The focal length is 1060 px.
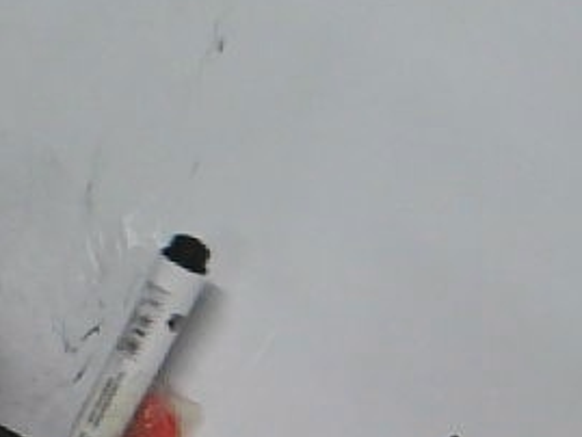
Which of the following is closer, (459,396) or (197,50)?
(459,396)

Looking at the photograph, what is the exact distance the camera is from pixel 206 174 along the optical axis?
36.1 centimetres

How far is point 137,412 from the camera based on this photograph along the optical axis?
0.339 metres

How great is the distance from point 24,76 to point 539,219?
211mm

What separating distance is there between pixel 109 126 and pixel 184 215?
0.051 metres

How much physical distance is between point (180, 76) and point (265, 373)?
113 millimetres

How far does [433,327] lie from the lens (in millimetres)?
310

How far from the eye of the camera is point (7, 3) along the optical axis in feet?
1.395

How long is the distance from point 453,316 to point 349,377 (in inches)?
1.42

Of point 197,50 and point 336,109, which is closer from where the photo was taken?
point 336,109

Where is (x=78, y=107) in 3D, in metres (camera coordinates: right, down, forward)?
(-0.079, -0.042, 0.394)

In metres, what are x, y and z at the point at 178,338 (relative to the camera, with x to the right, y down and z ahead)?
(-0.037, 0.040, 0.349)

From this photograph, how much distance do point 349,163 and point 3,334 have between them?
146mm

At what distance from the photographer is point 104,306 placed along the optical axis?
14.41 inches

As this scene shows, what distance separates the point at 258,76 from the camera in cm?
36.1

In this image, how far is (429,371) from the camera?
12.11 inches

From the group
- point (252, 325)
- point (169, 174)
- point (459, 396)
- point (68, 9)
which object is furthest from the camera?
point (68, 9)

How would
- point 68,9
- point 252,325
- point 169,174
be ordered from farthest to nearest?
point 68,9 > point 169,174 > point 252,325

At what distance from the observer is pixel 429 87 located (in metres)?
0.331

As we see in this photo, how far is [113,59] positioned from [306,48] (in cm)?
8.0

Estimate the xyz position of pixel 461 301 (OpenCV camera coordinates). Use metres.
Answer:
(0.049, 0.024, 0.308)

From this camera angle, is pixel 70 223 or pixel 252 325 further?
pixel 70 223

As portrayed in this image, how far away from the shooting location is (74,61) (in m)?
0.401
